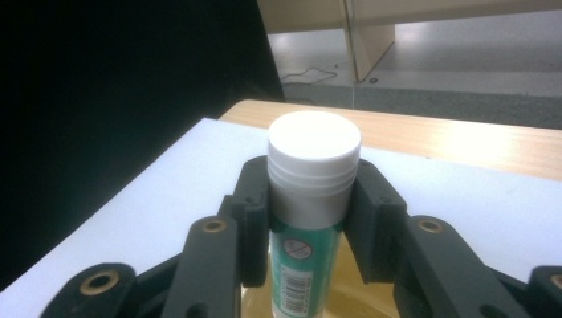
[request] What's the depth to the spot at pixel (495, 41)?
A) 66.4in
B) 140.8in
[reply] A) 66.4in
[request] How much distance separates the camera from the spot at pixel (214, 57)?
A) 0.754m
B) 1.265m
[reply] B) 1.265m
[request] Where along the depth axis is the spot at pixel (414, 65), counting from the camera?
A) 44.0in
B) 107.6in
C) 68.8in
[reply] C) 68.8in
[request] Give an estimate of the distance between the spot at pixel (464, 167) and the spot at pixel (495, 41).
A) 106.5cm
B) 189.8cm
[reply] B) 189.8cm
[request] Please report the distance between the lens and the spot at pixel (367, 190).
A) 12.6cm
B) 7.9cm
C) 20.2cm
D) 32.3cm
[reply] B) 7.9cm
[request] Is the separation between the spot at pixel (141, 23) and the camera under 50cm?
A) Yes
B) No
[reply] B) No
